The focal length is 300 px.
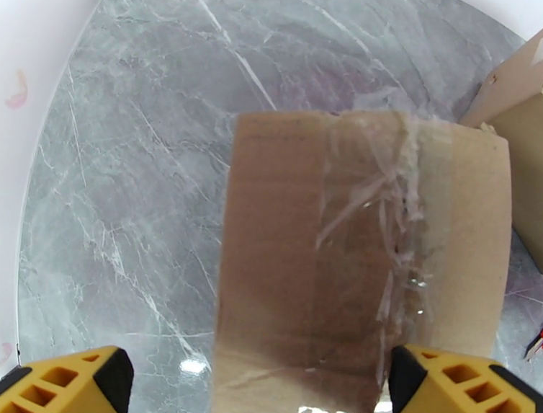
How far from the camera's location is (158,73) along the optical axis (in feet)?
0.966

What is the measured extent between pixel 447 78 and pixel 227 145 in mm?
265

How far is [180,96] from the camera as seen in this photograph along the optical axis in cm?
29.0

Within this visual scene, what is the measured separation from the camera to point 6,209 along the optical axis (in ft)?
0.897

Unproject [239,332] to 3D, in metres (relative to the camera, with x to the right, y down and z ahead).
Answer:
(-0.011, 0.045, 0.102)

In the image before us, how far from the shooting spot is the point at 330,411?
0.304 ft

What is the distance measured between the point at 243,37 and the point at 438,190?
0.277 meters

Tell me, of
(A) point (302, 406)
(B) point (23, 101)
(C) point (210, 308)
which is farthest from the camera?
(B) point (23, 101)

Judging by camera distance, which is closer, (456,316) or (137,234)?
(456,316)

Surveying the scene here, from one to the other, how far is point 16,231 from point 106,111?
0.204 metres

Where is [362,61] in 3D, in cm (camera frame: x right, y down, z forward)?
(9.8, -15.5, 28.6)

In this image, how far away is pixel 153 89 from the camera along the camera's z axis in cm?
29.3

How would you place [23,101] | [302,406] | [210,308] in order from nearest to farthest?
[302,406] < [210,308] < [23,101]

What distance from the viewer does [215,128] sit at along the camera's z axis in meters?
0.285

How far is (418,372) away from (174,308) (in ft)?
0.816

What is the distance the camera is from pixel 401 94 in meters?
0.281

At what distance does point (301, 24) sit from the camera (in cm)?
29.2

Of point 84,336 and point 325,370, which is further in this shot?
point 84,336

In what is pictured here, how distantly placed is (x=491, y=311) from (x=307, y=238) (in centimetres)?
9.0

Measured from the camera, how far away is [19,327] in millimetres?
277

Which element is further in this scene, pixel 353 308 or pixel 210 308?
pixel 210 308

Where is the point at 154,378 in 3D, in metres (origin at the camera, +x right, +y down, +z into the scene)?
(-0.124, 0.182, 0.266)

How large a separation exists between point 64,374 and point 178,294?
8.46 inches
